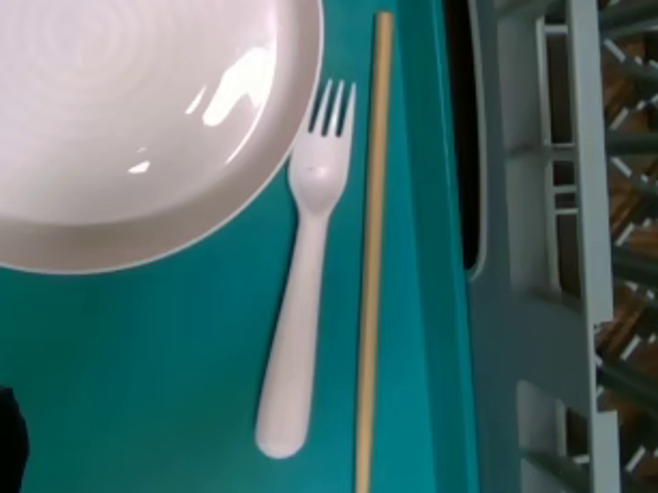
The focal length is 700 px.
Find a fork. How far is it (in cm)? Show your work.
Position in the image: (320, 161)
Edges: (273, 457), (331, 82)
Apparent size = sqrt((331 - 273)**2 + (457 - 82)**2) = 379 px
True size ~ 15.9 cm
Distance from the camera = focal length * true size / apparent size = 700 * 15.9 / 379 = 29.4 cm
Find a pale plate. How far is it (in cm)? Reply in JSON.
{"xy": [52, 3], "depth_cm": 26.9}
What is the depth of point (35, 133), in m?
0.269
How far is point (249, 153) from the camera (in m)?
0.285
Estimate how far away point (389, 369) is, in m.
0.310
